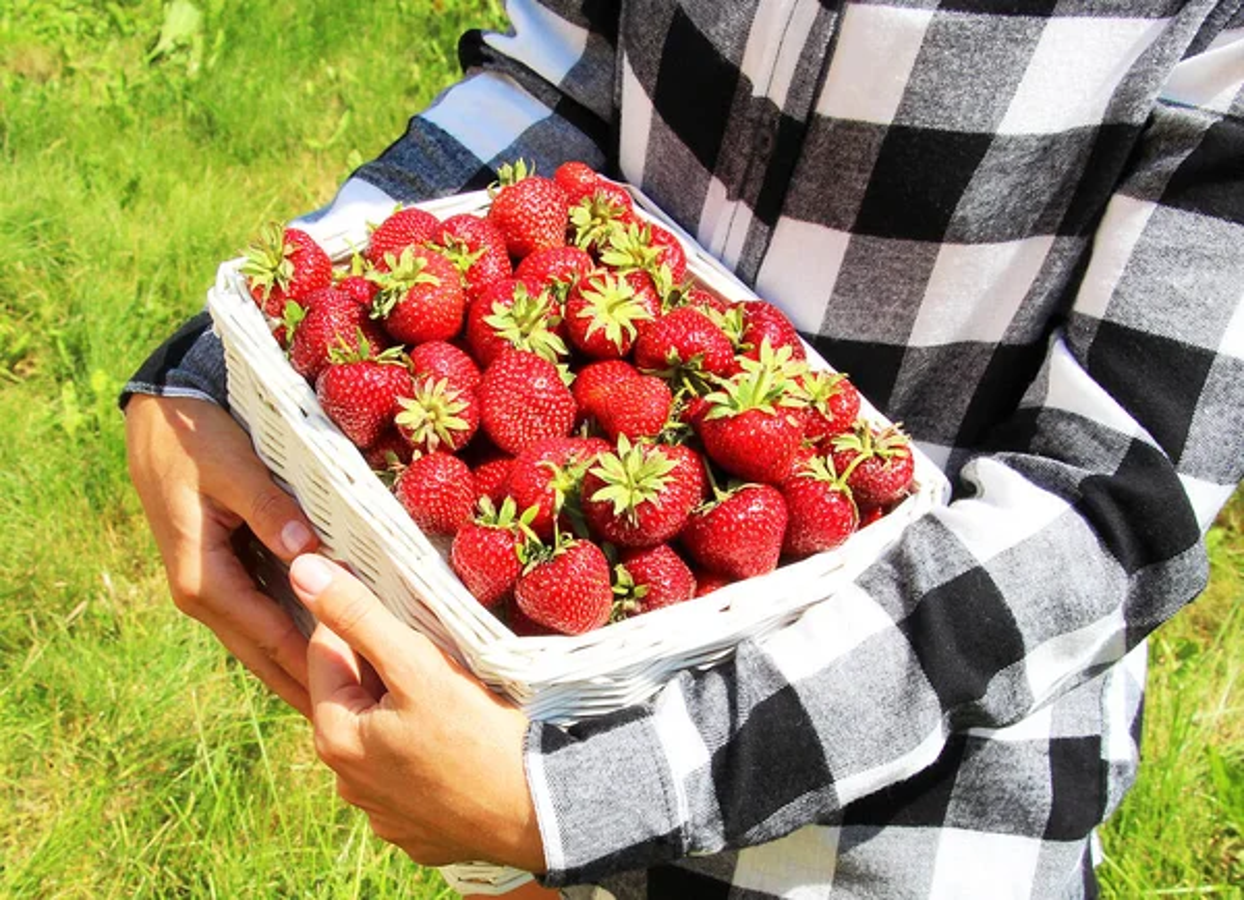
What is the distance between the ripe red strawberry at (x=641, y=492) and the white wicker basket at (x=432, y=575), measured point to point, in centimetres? 10.0 cm
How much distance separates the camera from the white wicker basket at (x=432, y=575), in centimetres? 85.4 cm
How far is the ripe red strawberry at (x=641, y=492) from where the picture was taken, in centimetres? 85.0 cm
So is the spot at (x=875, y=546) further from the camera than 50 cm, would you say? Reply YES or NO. YES
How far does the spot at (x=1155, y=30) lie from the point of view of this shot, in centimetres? 86.1 cm
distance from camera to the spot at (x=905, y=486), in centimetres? 92.3 cm
